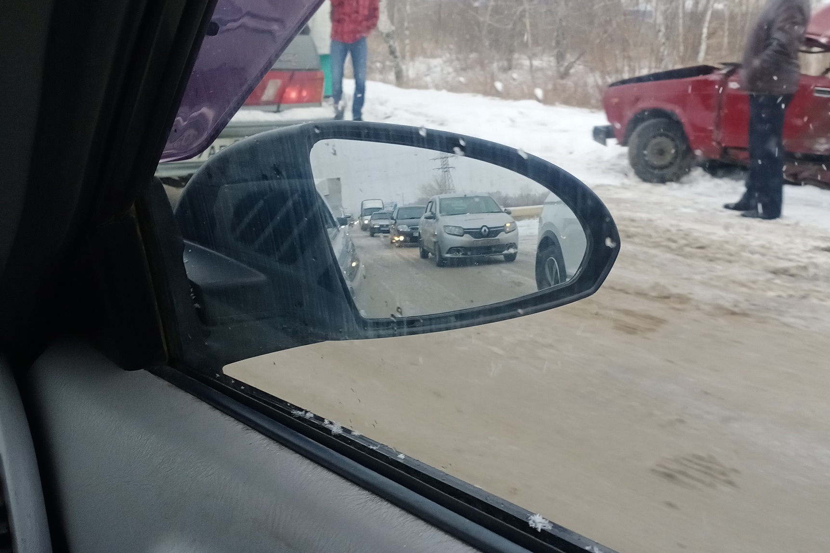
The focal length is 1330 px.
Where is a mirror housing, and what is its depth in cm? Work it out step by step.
Pixel: (313, 253)
Endpoints: (183, 249), (613, 225)
Size in pixels = sqrt((613 - 183)**2 + (249 - 225)**2) = 431 px
True size ~ 22.8 cm
Depth = focal length * true size / size in pixels = 1330 * 22.8 / 431 = 70.4 cm
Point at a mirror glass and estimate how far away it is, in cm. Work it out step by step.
Pixel: (439, 229)
Endpoints: (324, 203), (581, 261)
Size in pixels = sqrt((581 - 324)**2 + (261 - 203)**2) = 263 px
True size ~ 12.7 cm
Depth = focal length * true size / size in pixels = 1330 * 12.7 / 263 = 64.2 cm
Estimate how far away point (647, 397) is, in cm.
57.6
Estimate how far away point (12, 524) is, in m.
0.713
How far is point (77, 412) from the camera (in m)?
0.725
